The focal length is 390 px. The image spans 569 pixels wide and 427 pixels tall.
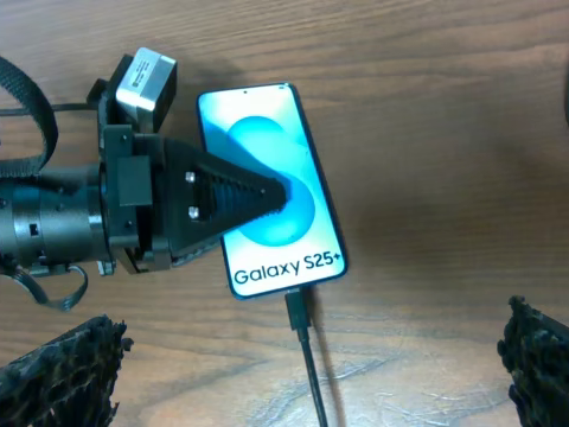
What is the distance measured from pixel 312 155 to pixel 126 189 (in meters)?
0.132

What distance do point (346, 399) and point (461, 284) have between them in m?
0.097

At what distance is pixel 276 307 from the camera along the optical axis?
255mm

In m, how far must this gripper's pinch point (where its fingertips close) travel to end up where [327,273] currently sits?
0.151

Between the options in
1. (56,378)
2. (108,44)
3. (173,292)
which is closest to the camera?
(56,378)

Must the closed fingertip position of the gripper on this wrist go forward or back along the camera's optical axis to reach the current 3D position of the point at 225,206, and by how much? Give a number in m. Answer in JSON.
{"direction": "forward", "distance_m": 0.131}

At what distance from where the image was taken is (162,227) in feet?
0.659

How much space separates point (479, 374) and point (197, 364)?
0.574 ft

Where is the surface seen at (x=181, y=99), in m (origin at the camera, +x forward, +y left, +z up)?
(0.337, 0.088, 0.099)

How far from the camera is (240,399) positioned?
0.245 m

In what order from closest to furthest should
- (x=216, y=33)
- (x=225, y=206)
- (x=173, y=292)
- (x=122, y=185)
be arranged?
(x=122, y=185), (x=225, y=206), (x=173, y=292), (x=216, y=33)

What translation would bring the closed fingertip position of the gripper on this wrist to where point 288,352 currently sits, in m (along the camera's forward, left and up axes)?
(0.149, 0.002, -0.054)

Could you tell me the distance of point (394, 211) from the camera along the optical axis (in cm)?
25.0

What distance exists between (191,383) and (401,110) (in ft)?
0.776

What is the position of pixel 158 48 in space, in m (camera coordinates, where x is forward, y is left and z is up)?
(0.366, 0.118, 0.156)

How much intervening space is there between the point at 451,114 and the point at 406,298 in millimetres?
130

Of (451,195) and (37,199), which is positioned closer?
(37,199)

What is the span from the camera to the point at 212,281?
27.5cm

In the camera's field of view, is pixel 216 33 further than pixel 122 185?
Yes

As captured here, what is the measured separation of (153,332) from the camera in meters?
0.277

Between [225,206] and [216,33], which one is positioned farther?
[216,33]

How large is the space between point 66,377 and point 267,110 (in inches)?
9.48

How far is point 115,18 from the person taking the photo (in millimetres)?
398

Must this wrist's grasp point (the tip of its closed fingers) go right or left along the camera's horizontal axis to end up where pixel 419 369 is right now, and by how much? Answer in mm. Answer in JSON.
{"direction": "right", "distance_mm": 73}

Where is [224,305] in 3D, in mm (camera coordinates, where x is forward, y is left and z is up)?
(267, 41, -63)

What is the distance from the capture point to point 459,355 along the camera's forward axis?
21.4 cm

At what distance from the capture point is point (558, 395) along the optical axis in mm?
76
